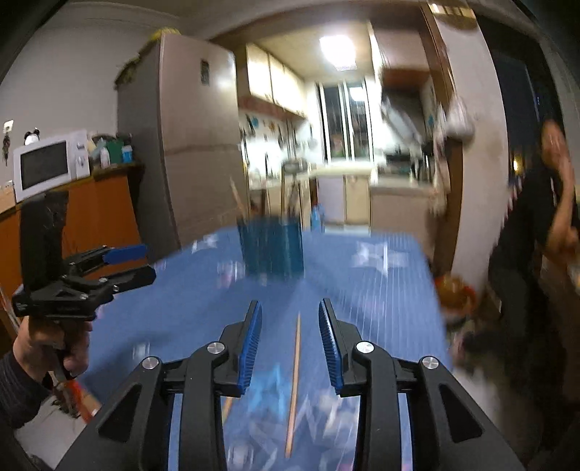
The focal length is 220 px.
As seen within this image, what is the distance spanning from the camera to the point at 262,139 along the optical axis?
2.614 meters

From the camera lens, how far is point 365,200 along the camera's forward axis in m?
2.790

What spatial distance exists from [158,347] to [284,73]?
296.4cm

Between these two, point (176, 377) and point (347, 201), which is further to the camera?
point (347, 201)

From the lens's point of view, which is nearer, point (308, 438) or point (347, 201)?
point (308, 438)

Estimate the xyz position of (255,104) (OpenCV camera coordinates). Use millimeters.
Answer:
(-351, -1508, 2002)

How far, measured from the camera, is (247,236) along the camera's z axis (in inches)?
19.00

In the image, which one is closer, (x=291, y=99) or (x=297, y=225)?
(x=297, y=225)

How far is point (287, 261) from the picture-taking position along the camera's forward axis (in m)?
0.480

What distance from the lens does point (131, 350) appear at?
28.8 centimetres

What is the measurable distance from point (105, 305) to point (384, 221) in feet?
5.221

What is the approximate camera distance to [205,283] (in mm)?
507

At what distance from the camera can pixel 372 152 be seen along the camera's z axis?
119.23 inches

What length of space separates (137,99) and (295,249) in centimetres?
120.1

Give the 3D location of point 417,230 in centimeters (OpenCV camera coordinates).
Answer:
(91.3, -11.3, 139.5)

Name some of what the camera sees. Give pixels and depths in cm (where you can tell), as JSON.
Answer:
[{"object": "microwave", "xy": [51, 167]}, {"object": "fridge", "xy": [189, 145], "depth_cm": 91.8}, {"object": "holder", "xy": [271, 250], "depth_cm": 47.6}]

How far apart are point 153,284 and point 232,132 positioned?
1.018m

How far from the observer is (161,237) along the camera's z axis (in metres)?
1.028
